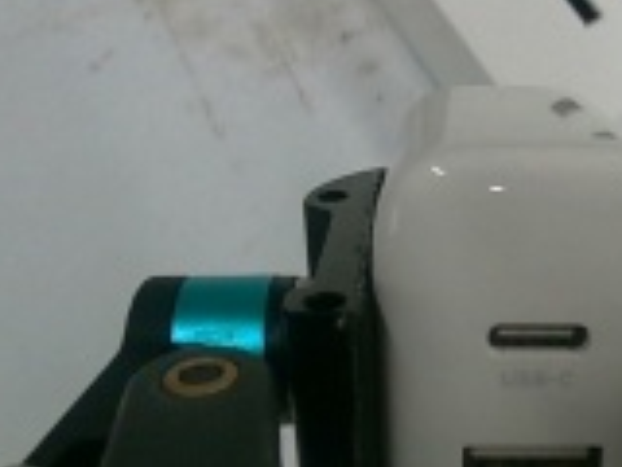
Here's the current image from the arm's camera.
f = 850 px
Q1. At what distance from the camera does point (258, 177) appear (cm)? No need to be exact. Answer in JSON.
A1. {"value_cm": 21}

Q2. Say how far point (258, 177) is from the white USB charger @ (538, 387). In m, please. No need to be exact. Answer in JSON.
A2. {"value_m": 0.14}

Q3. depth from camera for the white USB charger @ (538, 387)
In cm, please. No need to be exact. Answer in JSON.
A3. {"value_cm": 8}

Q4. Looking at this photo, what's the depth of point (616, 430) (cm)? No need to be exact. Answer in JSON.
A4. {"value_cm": 8}

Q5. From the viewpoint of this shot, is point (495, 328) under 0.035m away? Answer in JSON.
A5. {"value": false}

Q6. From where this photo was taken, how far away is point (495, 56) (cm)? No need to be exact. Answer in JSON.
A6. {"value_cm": 19}

